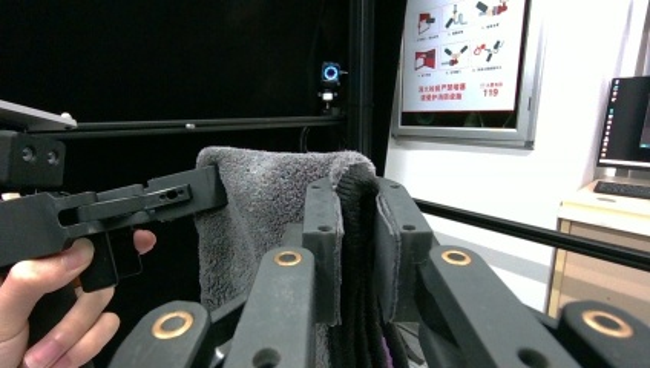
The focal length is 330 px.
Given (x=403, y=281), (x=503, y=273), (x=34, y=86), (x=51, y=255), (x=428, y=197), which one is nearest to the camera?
(x=403, y=281)

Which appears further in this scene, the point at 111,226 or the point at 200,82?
the point at 200,82

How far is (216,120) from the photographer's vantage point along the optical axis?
43.84 inches

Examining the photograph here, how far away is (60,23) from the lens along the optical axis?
0.854 metres

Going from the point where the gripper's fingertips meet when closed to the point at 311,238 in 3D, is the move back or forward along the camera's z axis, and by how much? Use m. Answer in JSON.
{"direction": "back", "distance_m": 0.036}

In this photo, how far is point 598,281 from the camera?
3.791 ft

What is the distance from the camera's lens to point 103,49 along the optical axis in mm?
921

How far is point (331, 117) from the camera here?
1.426 m

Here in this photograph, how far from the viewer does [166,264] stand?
119.7 centimetres

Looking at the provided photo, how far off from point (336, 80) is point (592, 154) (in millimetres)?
1115

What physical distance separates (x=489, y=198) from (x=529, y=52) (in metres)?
0.552

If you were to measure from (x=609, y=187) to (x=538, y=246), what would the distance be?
1.124 ft

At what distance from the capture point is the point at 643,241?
3.348ft

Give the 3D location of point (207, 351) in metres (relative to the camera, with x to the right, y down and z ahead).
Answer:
(-0.019, 0.028, 0.055)

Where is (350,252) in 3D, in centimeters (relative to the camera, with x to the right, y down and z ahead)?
(0.8, 2.0, 9.7)

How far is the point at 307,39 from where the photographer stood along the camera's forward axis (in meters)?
1.349

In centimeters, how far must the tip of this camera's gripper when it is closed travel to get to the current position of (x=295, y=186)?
3.1

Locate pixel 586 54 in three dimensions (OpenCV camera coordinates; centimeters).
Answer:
(95.0, -46.9, 119.9)

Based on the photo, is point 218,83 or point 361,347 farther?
point 218,83

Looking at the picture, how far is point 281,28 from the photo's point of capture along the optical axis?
126.2 cm

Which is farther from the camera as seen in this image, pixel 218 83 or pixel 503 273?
pixel 503 273

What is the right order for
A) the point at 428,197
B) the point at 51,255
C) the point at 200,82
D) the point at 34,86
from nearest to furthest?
the point at 51,255 → the point at 34,86 → the point at 200,82 → the point at 428,197

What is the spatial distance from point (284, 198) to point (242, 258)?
2.53 inches

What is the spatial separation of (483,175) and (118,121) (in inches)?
51.79

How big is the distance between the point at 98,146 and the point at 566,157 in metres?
1.569

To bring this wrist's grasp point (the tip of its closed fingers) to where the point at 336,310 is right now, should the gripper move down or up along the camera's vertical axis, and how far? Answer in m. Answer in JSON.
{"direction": "down", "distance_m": 0.024}

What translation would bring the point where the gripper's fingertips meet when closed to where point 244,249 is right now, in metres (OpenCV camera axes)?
(-0.052, 0.029, 0.070)
